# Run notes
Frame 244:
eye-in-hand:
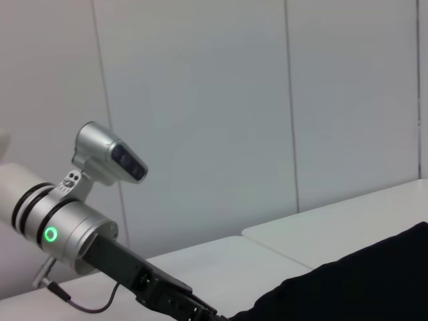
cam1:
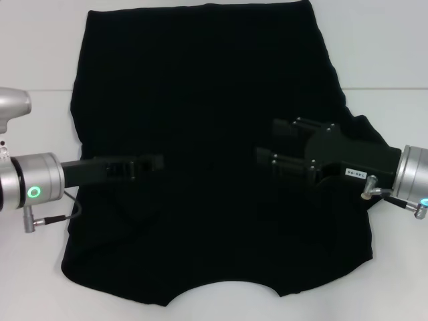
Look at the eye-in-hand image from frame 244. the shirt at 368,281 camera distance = 56.6 cm
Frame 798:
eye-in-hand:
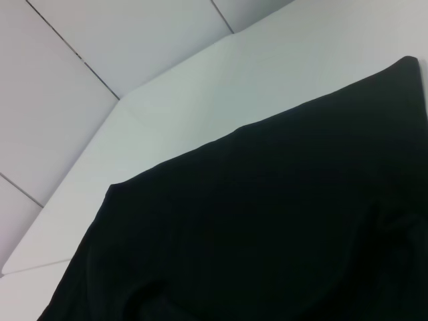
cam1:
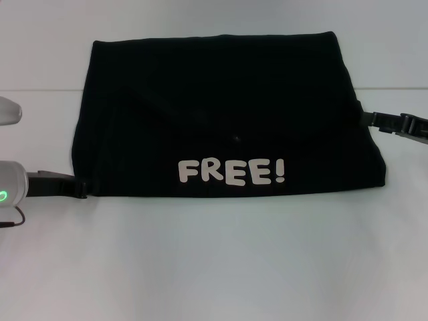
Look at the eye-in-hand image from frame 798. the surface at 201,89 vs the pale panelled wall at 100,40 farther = The pale panelled wall at 100,40
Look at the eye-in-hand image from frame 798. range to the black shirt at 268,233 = 39.9 cm
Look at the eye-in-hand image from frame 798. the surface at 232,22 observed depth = 93.9 cm
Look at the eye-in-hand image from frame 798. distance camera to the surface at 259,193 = 45.4 cm
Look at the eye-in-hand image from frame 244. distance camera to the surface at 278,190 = 93.4 cm
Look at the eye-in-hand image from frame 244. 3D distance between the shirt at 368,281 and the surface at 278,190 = 38.8 cm
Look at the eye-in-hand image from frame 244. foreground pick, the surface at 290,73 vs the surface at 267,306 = The surface at 267,306
